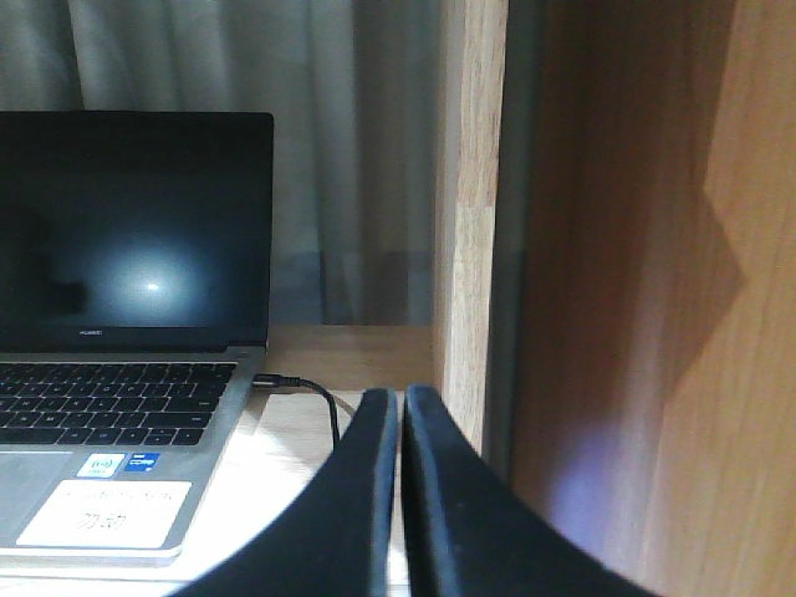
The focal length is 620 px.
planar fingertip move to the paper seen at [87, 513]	17.6 cm to the left, 18.0 cm down
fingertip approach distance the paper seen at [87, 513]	18.2 cm
